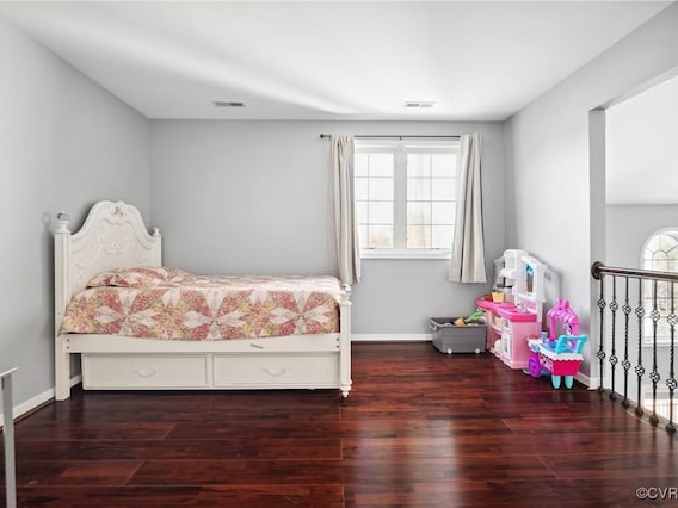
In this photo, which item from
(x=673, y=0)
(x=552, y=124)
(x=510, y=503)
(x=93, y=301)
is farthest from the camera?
(x=552, y=124)

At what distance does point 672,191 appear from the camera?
14.2ft

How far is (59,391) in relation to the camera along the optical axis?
2.78m

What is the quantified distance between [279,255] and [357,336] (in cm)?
118

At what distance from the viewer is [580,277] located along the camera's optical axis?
313 centimetres

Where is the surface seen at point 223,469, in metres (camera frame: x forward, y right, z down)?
(1.92, -0.53, 0.99)

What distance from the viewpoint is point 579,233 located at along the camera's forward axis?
3138 mm

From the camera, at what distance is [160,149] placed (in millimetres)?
4286

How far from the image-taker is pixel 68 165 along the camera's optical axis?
295 cm

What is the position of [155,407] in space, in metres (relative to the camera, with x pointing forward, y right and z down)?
(2.66, -1.18, 0.99)

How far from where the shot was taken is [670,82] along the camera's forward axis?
3.16 m

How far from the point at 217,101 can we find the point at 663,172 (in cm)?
418

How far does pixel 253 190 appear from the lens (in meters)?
4.33

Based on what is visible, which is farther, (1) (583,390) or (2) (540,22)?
(1) (583,390)

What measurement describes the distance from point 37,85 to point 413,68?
253 centimetres

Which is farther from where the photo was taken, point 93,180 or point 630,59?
point 93,180

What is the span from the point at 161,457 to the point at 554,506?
5.74 feet

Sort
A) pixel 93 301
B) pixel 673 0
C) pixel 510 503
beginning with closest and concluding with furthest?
1. pixel 510 503
2. pixel 673 0
3. pixel 93 301

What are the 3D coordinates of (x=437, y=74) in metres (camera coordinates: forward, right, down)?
(3.17, 0.74, -1.36)

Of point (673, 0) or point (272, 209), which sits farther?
point (272, 209)

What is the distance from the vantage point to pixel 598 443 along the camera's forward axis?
2.19 metres

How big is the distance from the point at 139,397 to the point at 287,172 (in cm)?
252

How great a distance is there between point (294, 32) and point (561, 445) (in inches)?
108
